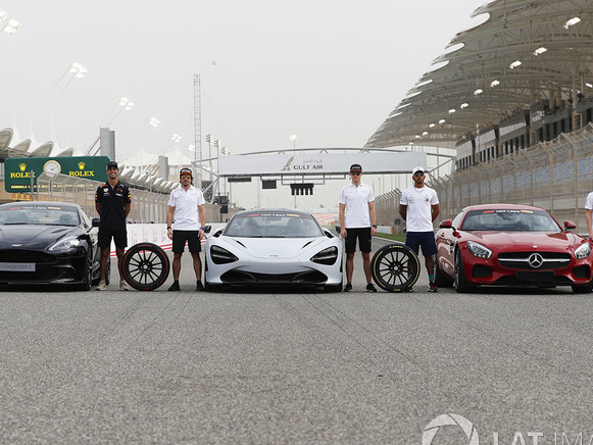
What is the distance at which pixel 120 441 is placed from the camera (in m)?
3.28

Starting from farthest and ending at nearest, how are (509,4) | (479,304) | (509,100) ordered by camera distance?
(509,100), (509,4), (479,304)

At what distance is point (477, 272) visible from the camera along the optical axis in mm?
10062

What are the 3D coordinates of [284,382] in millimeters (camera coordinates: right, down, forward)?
(-68, 875, 4480)

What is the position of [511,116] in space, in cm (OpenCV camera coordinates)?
(1714, -842, 6581)

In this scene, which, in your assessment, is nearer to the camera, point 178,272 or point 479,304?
point 479,304

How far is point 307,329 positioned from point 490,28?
94.6 ft

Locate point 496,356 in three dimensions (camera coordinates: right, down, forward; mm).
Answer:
(1294, 869, 5356)

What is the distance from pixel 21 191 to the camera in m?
35.0

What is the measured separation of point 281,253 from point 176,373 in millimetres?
5275

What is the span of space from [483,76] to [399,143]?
28.1m

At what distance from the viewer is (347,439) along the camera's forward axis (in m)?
3.34

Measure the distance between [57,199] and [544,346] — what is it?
72.2 feet

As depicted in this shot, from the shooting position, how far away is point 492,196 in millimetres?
27600

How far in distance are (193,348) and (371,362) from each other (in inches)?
50.7

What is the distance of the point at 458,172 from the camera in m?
33.8

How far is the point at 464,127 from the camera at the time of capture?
68.2m

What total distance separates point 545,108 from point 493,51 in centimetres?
2135

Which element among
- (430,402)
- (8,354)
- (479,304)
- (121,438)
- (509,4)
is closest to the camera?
(121,438)

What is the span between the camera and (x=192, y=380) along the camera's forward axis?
4.52 meters

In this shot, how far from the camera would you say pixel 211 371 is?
4.80 metres

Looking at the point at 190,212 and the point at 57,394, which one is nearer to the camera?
the point at 57,394

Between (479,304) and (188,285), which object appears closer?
(479,304)
